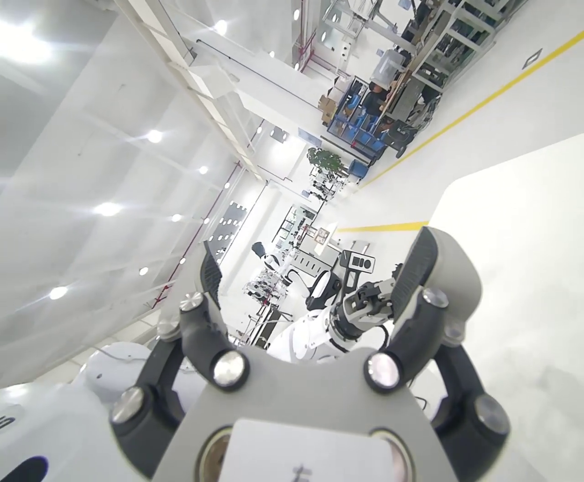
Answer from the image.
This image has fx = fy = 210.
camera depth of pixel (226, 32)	4.32 meters.
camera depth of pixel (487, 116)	1.96 meters.
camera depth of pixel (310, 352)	0.37 meters.
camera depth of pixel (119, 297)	5.39 meters.
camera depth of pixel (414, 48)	3.38 meters.
